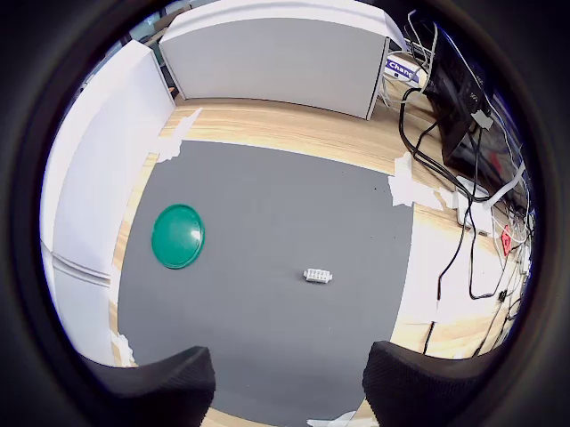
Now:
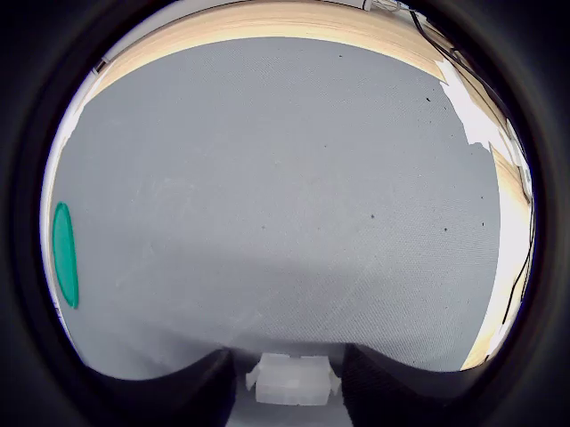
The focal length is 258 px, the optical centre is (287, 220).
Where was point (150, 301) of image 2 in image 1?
[267, 253]
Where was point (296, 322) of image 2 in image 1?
[319, 259]
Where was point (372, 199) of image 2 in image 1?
[344, 226]
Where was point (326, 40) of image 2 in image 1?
[339, 160]
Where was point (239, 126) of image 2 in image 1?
[306, 200]
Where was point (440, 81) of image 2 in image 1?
[388, 175]
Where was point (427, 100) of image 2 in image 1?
[375, 189]
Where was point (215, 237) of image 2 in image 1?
[297, 232]
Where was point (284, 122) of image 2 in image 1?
[320, 200]
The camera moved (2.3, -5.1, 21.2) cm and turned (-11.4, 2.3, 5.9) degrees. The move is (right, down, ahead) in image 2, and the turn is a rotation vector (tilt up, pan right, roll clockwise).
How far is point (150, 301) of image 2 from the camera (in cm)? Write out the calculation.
Same point in image 1: (267, 253)
Lens distortion: too large to triangulate
Depth: about 8.3 cm
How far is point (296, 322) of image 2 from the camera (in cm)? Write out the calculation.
Same point in image 1: (319, 259)
Lens distortion: too large to triangulate
Depth: about 8.0 cm
